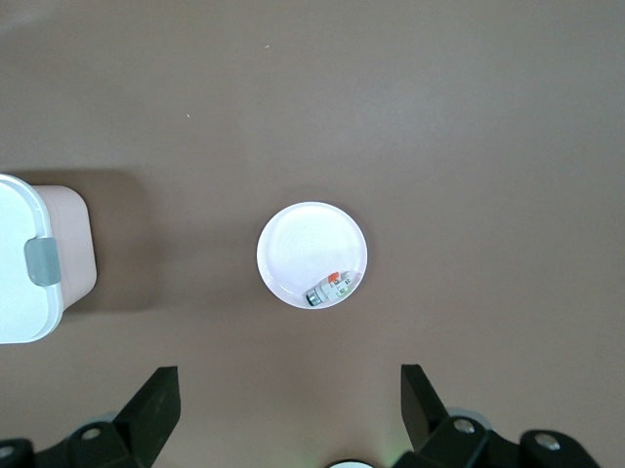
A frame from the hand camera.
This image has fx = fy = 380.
The grey clip at (41, 262) to the surface at (513, 110), how far?
Answer:
My estimate is 72.3 cm.
what's the real distance the surface at (288, 450) to the surface at (383, 287)
Answer:
My estimate is 37.1 cm.
What's the range from the camera to the surface at (513, 110)?
Answer:
Looks like 59.2 cm.
need distance the surface at (36, 183) to the surface at (311, 193)
Answer:
approx 46.9 cm
What's the distance between the surface at (70, 34) and the surface at (297, 347)?
Answer:
That's roughly 63.6 cm.
Report the depth value at the surface at (297, 347).
Answer:
About 67.8 cm.
